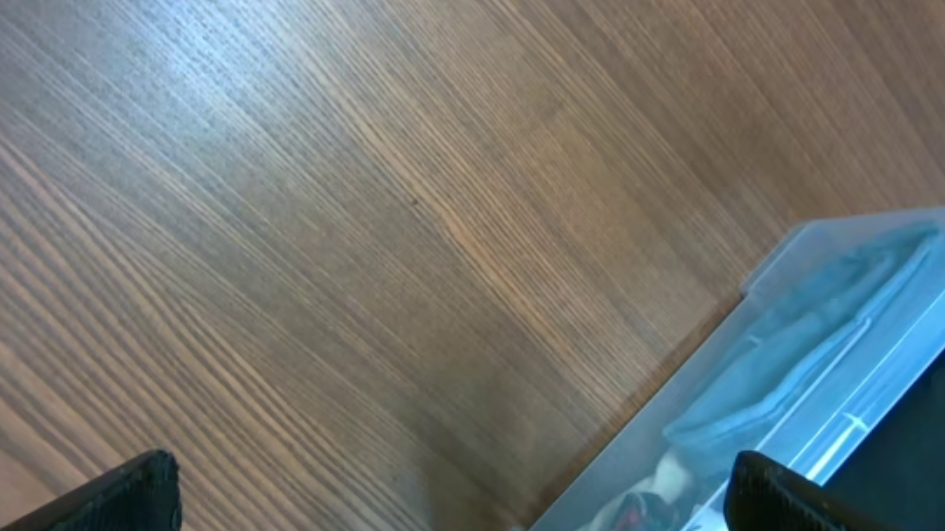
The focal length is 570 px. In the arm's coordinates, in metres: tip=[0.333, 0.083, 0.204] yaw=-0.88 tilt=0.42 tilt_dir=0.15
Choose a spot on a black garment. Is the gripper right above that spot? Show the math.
Black garment: at (928, 475)
Going straight down, the gripper lands at: (365, 302)
Error right in the picture ≈ 0.250 m
Error up in the picture ≈ -0.070 m
Picture right, in the arm's axes = (cos(yaw), sin(yaw)) = (cos(-0.88), sin(-0.88)) = (0.637, -0.771)
Picture up, in the arm's axes = (-sin(yaw), cos(yaw)) = (0.771, 0.637)
Move = error right × picture right + error up × picture up = 0.250 × (0.637, -0.771) + (-0.070) × (0.771, 0.637) = (0.105, -0.237) m
Target = tip + move = (0.333, 0.083) + (0.105, -0.237) = (0.438, -0.154) m
Length of the move = √(0.105² + (-0.237)²) = 0.259 m
Lined up (within 0.02 m)? 0.259 ≥ 0.02, so no
